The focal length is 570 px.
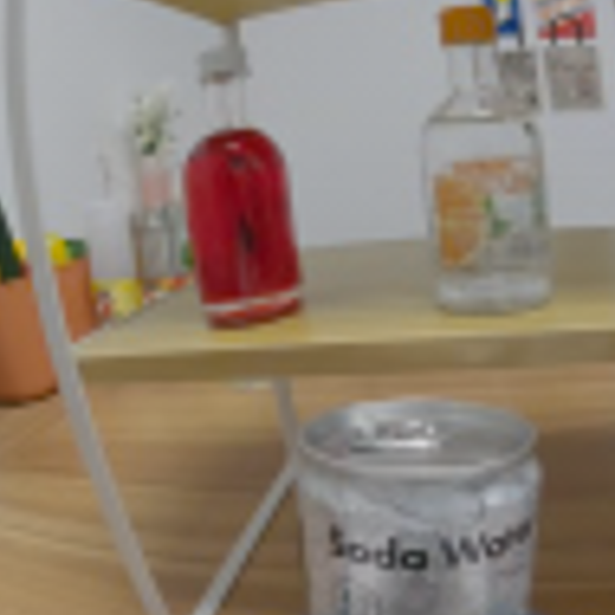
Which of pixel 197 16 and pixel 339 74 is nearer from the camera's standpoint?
pixel 197 16

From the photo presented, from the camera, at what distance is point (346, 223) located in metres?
2.053

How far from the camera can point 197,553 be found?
32.2 cm

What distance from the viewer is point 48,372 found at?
65.2cm

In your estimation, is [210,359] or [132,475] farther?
[132,475]

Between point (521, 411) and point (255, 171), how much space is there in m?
0.335

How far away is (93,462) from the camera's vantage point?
0.206 meters

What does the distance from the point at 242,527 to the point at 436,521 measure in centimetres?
28.3

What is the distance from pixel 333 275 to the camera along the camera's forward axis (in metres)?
0.271

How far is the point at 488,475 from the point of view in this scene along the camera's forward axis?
91 millimetres

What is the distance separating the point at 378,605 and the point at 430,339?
0.266ft

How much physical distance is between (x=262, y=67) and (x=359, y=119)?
16.87 inches

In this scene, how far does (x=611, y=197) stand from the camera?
1.734m

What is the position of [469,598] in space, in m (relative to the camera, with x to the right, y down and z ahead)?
(0.028, 0.053, 0.091)

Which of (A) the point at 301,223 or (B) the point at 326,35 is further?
(A) the point at 301,223

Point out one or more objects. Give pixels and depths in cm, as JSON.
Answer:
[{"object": "green plant", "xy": [3, 242], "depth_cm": 59.6}, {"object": "two-tier wooden shelf", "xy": [553, 307], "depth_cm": 16.4}]

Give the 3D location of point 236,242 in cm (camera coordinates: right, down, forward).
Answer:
(-2.4, -2.2, 19.0)

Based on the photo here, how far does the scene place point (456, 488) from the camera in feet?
0.294
